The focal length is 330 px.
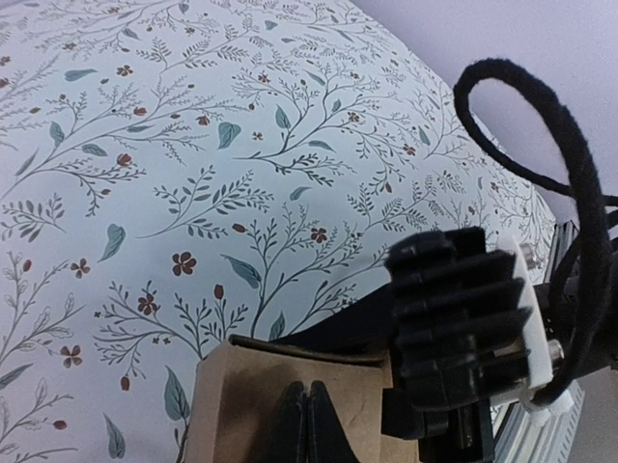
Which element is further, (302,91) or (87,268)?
(302,91)

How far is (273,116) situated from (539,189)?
0.504 meters

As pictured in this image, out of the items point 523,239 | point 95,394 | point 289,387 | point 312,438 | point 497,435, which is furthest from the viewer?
point 523,239

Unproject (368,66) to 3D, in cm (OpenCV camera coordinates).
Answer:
(8.8, -23.0, 42.6)

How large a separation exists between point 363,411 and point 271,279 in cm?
13.0

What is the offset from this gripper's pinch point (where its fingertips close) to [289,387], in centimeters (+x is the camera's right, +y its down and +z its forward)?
(-0.5, -0.7, -0.6)

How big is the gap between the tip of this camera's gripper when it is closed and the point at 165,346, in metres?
0.118

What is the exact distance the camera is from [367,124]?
351mm

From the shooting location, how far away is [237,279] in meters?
0.212

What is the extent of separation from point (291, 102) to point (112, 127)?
17.4 cm

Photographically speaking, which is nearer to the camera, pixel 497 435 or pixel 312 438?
pixel 312 438

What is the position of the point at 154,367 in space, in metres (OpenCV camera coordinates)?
(-0.088, 0.081, 0.165)

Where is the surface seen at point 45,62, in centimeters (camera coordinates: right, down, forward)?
(-25.3, -16.0, 22.2)

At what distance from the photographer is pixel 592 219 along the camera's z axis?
0.045 metres

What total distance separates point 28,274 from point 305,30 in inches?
17.24

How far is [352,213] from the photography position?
279 millimetres

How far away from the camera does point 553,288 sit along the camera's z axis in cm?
12.1

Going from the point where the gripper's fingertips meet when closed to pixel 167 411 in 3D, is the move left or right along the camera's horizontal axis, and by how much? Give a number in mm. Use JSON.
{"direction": "left", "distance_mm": 79}

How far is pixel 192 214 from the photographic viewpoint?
0.220 metres

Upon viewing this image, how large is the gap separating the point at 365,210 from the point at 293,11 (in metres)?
0.356

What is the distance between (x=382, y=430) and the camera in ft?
0.352

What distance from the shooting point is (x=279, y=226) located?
244mm

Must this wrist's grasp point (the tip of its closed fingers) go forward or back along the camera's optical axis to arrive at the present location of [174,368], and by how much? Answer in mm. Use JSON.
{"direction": "forward", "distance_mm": 77}

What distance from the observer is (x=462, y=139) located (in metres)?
0.439

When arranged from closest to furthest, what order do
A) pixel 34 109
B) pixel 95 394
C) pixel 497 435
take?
pixel 95 394 < pixel 34 109 < pixel 497 435

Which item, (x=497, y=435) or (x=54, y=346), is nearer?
(x=54, y=346)

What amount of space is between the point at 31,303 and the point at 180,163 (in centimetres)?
14.7
